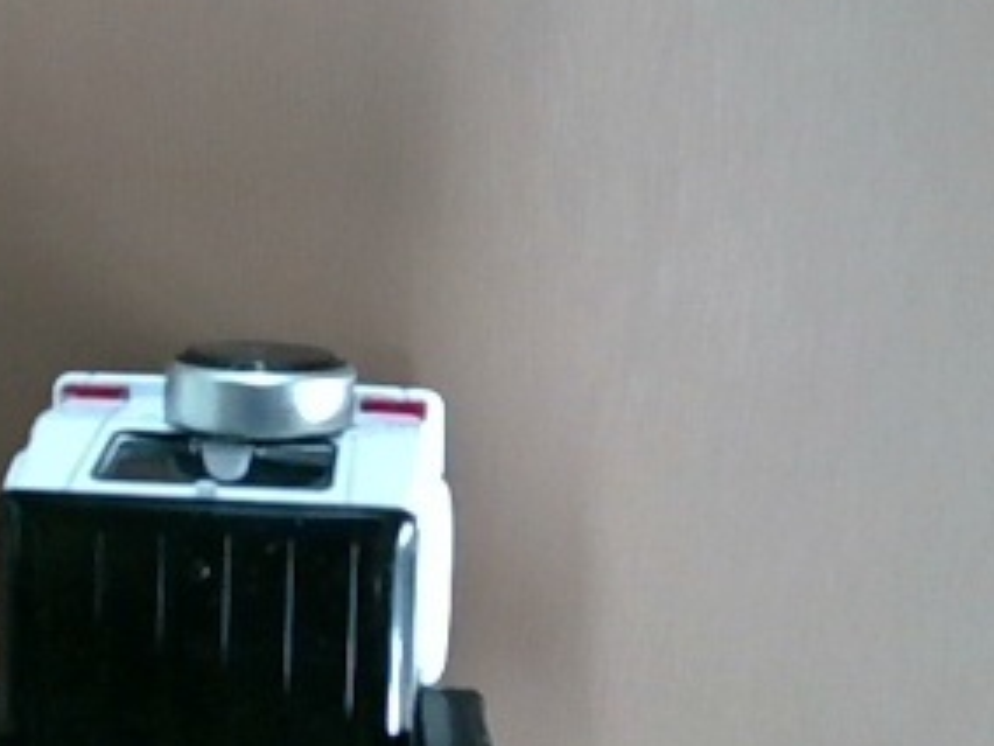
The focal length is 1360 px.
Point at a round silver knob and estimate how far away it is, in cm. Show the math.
Location: (229, 390)
Edge pixels: (166, 390), (351, 390)
Span in the image = 351 − 166 = 185 px
Actual span ≈ 2.0 cm
Distance = focal length × actual span / span in the image = 1360 × 2.0 / 185 = 14.7 cm
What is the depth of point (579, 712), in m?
0.175
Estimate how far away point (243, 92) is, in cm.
17.4
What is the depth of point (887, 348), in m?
0.169
